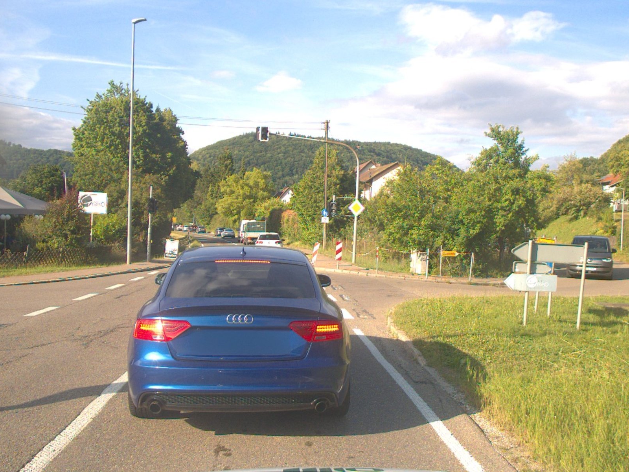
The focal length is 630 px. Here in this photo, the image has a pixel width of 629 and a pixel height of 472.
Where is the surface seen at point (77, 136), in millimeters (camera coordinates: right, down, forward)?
(-26379, -10527, 69956)

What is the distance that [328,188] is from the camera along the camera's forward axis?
176ft

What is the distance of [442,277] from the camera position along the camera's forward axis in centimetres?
2616

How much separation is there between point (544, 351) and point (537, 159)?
21919 mm

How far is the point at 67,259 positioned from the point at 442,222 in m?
16.5

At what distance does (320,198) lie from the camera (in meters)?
52.9

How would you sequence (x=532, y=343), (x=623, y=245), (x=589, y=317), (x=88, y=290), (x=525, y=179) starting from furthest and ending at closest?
(x=623, y=245) → (x=525, y=179) → (x=88, y=290) → (x=589, y=317) → (x=532, y=343)

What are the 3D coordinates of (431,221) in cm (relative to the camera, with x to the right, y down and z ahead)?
(499, -58, 2735)

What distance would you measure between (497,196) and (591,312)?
15097 millimetres

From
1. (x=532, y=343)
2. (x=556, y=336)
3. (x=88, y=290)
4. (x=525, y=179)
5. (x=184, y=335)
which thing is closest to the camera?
(x=184, y=335)

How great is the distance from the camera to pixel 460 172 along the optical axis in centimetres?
2865

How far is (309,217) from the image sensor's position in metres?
56.3

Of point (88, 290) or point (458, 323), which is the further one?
point (88, 290)

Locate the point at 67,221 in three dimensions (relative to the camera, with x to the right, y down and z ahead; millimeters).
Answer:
(-11088, -617, 28290)

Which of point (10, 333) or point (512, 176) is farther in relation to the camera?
point (512, 176)

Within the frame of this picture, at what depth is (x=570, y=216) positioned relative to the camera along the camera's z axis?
69.0 m

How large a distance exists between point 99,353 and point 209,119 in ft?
133

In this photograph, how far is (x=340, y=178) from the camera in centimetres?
5348

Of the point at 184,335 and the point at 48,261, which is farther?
the point at 48,261

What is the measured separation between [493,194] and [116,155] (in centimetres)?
4756

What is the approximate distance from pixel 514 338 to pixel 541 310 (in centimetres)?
549

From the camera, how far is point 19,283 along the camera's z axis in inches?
787

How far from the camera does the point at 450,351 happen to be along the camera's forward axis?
27.0 ft
